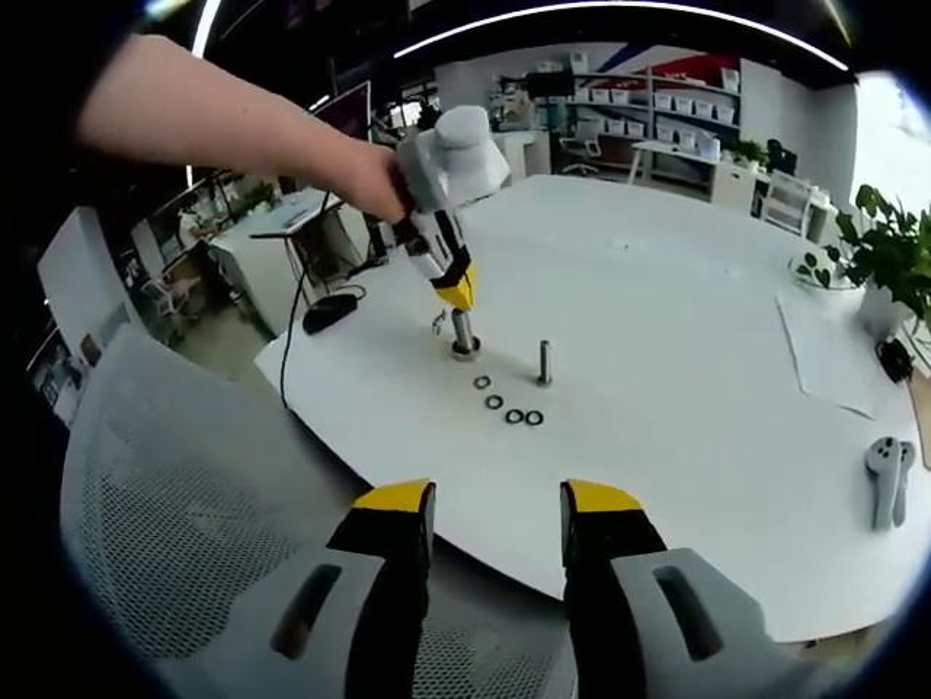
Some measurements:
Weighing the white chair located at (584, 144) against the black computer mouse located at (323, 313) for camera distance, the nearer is the black computer mouse.
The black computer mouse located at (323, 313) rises 26 millimeters from the work surface.
